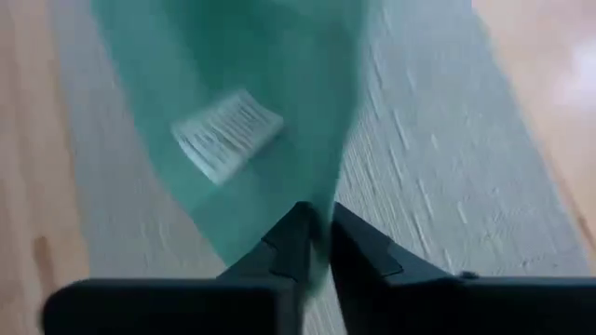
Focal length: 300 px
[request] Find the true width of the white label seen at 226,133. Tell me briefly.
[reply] Looks like 6.9cm.
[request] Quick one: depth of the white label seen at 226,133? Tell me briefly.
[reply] Approximately 23.6cm.
